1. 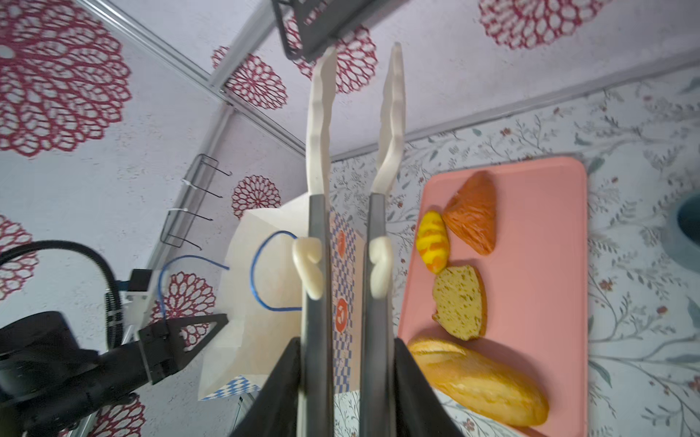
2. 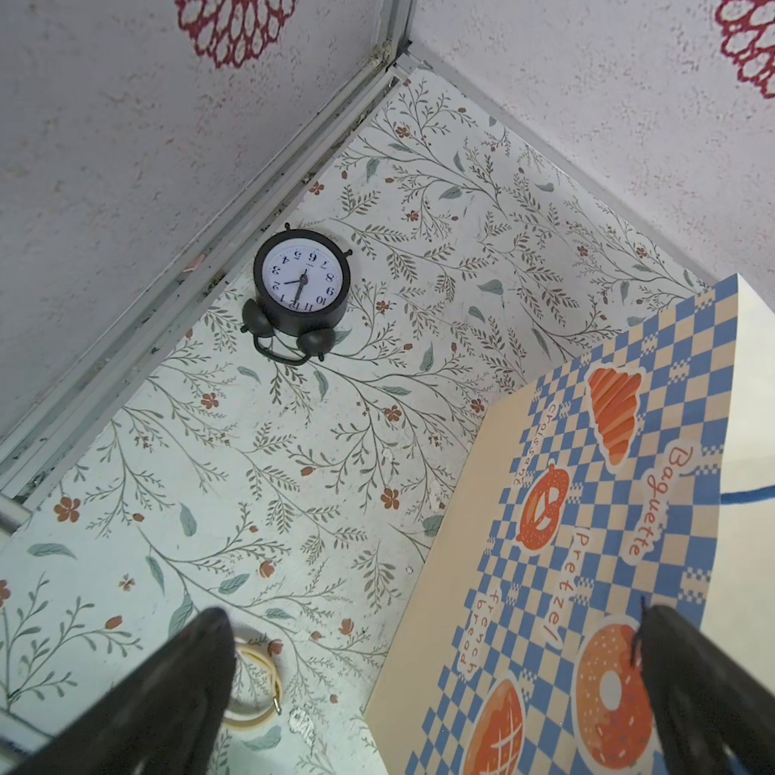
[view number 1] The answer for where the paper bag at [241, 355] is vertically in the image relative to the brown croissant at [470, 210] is down.
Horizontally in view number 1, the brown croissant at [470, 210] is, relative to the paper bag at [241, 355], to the right.
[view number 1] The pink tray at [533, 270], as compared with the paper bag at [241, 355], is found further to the right in the image.
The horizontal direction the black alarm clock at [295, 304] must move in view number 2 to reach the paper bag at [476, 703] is right.
